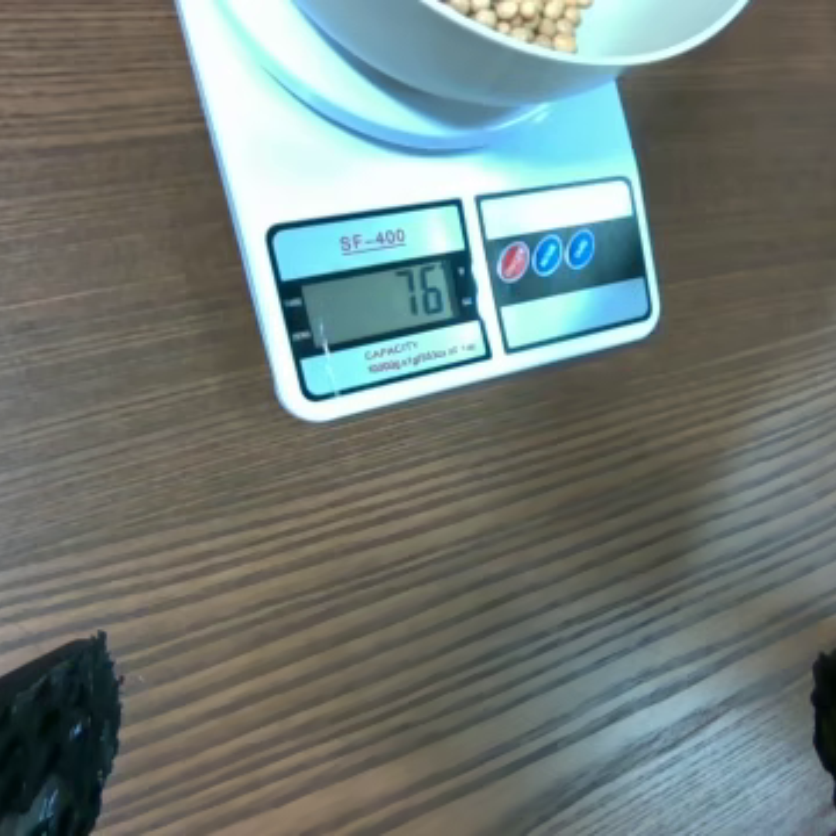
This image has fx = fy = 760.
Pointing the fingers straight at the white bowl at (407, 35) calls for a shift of 1.9 cm to the left and 7.6 cm up.
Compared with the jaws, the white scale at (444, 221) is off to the left.
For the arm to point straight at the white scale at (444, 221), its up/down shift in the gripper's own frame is 2.1 cm up.
